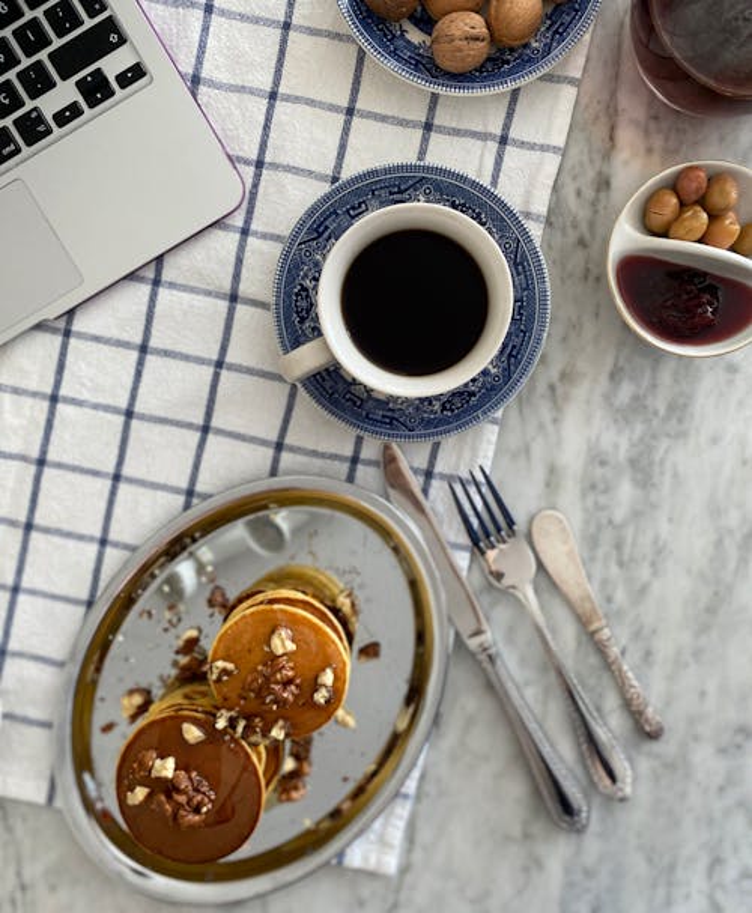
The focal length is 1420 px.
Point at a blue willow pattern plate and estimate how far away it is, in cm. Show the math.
Pixel: (351, 388)
Edges: (351, 178), (471, 424)
Apparent size = √((471 − 351)² + (424 − 178)²) = 274 px
True size ≈ 13.8 cm
Depth = focal length × true size / apparent size = 1420 × 13.8 / 274 = 71.5 cm
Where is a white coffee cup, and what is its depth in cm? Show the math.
Pixel: (337, 327)
Edges: (283, 375), (497, 245)
Apparent size = √((497 − 283)² + (375 − 245)²) = 250 px
True size ≈ 12.0 cm
Depth = focal length × true size / apparent size = 1420 × 12.0 / 250 = 68.2 cm
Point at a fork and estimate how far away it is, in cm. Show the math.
Pixel: (519, 581)
Edges: (471, 473), (624, 797)
Apparent size = √((624 − 471)² + (797 − 473)²) = 358 px
True size ≈ 18.9 cm
Depth = focal length × true size / apparent size = 1420 × 18.9 / 358 = 75.0 cm
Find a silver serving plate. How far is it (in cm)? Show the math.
Pixel: (182, 603)
Edges: (110, 871), (387, 504)
Apparent size = √((387 − 110)² + (871 − 504)²) = 460 px
True size ≈ 24.1 cm
Depth = focal length × true size / apparent size = 1420 × 24.1 / 460 = 74.4 cm
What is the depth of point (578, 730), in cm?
75.6
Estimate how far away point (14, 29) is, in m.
0.69
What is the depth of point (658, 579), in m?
0.76
